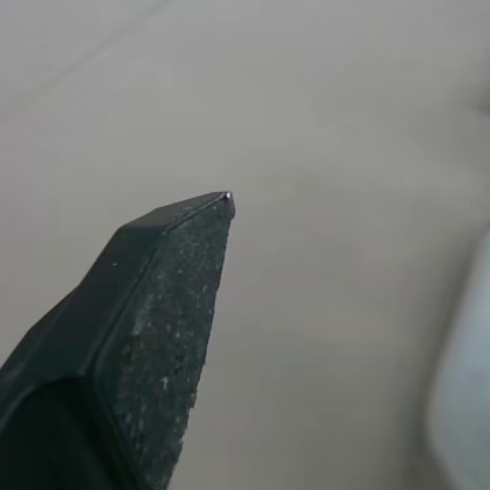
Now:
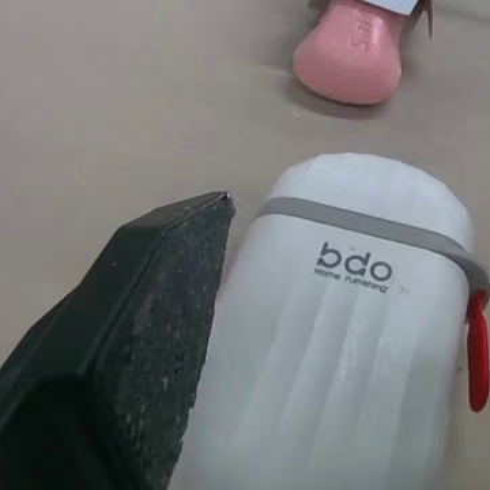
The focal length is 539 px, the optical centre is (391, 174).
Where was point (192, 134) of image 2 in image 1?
[402, 133]
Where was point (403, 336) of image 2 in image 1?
out of view
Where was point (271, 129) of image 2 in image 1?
[473, 134]
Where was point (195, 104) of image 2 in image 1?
[401, 104]
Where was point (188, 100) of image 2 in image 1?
[395, 100]
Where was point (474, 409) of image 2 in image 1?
out of view
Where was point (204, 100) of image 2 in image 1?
[409, 101]
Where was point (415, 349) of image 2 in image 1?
out of view
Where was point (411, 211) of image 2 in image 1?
out of view
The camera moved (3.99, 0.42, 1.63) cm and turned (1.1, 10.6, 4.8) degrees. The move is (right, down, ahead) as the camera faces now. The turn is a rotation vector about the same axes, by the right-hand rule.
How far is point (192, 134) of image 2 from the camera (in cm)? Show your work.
Match in image 1: (402, 133)
Lens distortion: small
Without the rotation = (402, 133) rotated by (-1.1, -10.6, -4.8) degrees = (299, 146)
Shift in x = 299 - 192 = 107 px
Pixels from centre = 299 - 391 = -92 px
Depth = (focal length × move right - pixels from centre × move ahead) / shift = (539 × 3.99 - (-92) × 1.63) / 107 = (2150.61 - (-149.96)) / 107 = 2300.57 / 107 = 21.5 cm
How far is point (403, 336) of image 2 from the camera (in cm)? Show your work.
Match in image 1: out of view, so can't triangulate
Estimated depth ≈ 12.4 cm
